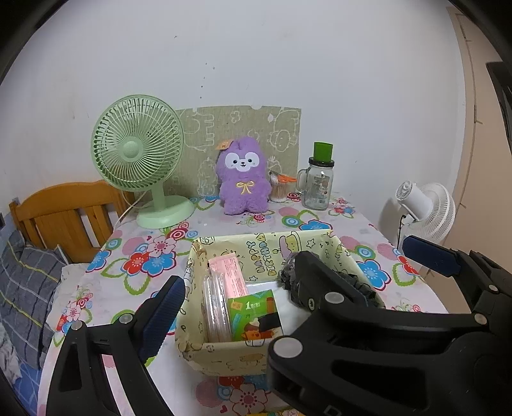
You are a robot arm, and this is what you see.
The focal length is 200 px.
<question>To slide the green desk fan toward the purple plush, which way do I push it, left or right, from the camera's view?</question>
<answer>right</answer>
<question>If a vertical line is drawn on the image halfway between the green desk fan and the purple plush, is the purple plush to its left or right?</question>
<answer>right</answer>
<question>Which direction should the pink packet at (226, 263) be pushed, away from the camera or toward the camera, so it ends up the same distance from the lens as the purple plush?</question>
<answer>away from the camera</answer>
